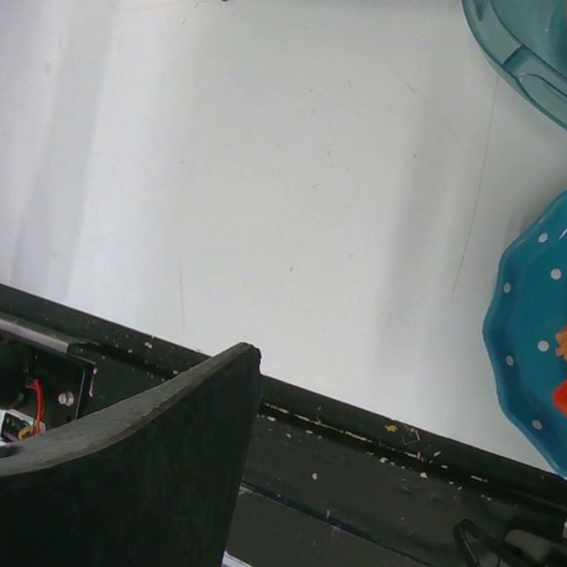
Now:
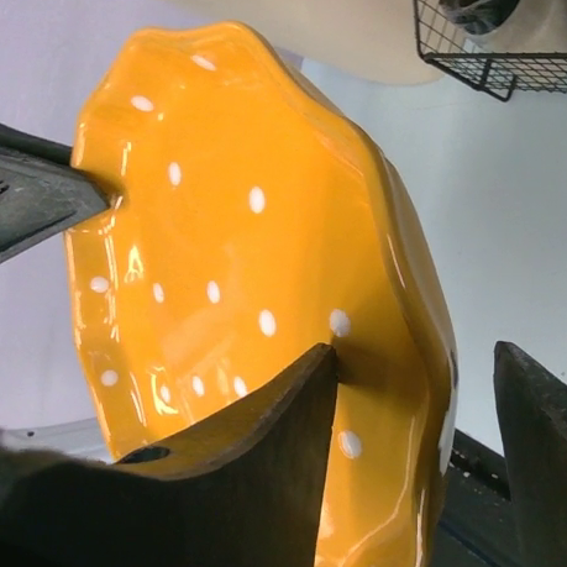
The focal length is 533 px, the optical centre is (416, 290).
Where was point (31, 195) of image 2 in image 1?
out of view
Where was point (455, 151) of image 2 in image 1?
[174, 53]
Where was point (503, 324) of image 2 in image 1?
[233, 227]
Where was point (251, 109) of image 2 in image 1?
out of view
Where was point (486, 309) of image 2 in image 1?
[215, 215]
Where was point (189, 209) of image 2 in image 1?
out of view
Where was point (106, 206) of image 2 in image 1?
out of view
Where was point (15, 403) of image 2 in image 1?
out of view
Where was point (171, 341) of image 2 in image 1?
out of view
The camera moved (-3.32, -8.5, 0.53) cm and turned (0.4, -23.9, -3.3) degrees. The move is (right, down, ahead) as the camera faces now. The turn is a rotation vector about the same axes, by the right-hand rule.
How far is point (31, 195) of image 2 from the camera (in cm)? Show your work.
Match in image 1: out of view, so can't triangulate
Estimated depth ≈ 19.7 cm
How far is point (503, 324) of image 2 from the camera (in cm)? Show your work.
Match in image 1: (233, 227)
Lens distortion: small
With the camera's turn undone = (233, 227) rotated by (-0.4, 23.9, 3.3) degrees = (466, 230)
Parallax in y = 230 − 324 = -94 px
Pixels from centre = 230 − 290 = -60 px
Depth = (focal length × move down − pixels from centre × move ahead) ÷ parallax = (533 × (-8.5) − (-60) × 0.53) ÷ (-94) = (-4530.5 − (-31.8)) ÷ (-94) = -4498.7 ÷ (-94) = 47.9 cm
